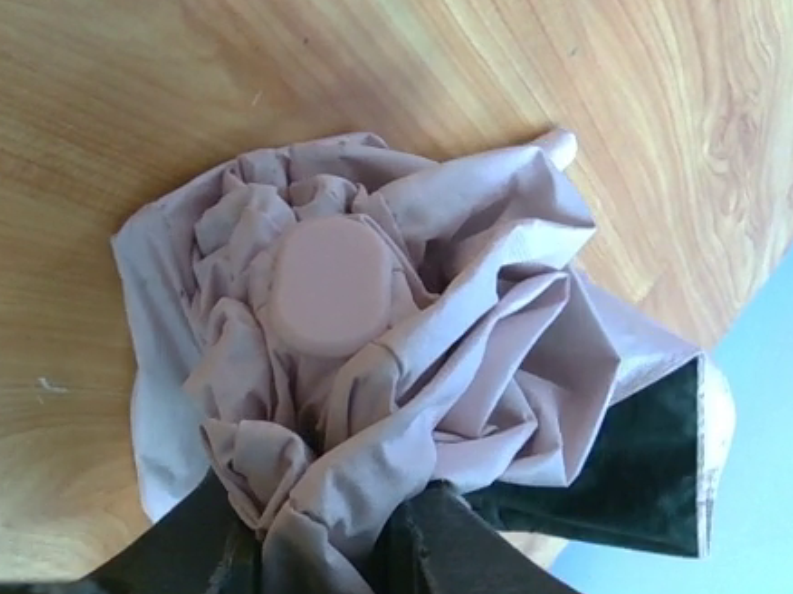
Operator: From the jaws, how far left or right is the fabric located at x=466, y=402? Round it.
Robot: 2cm to the right
